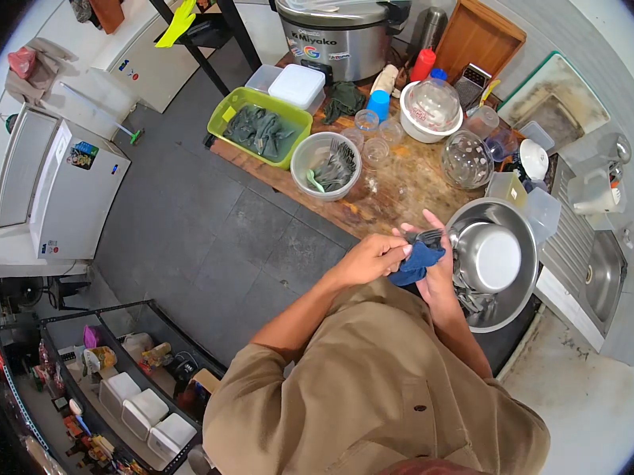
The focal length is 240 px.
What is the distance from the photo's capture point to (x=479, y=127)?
0.570 m

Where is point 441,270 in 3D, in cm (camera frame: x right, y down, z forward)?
(21.7, 5.8, 38.2)

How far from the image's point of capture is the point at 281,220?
1507 mm

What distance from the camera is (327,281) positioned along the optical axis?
0.400 metres

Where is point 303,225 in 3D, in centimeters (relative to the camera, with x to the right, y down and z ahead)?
(-8.3, -7.3, 149.8)

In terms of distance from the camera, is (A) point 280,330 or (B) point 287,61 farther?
(B) point 287,61

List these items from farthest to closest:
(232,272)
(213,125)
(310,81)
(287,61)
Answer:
(232,272), (287,61), (213,125), (310,81)

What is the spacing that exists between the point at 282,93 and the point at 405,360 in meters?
0.752

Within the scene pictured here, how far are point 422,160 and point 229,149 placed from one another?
2.165 feet

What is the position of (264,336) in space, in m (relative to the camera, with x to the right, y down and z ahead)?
(-0.095, 0.178, 0.409)

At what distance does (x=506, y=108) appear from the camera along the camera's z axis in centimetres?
60.4

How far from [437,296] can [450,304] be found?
2.9cm

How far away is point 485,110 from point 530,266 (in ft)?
1.682

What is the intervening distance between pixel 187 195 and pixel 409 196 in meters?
1.515

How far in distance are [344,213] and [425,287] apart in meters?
0.383

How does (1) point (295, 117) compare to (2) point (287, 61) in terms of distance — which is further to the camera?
(2) point (287, 61)

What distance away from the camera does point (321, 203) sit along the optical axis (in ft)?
2.508

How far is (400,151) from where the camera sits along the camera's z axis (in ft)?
2.370

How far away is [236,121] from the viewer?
2.488 ft

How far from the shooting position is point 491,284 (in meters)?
0.558

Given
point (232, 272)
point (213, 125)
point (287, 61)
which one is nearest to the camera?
point (213, 125)

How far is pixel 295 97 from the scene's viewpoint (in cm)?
65.1

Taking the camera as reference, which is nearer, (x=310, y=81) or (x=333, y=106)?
(x=310, y=81)
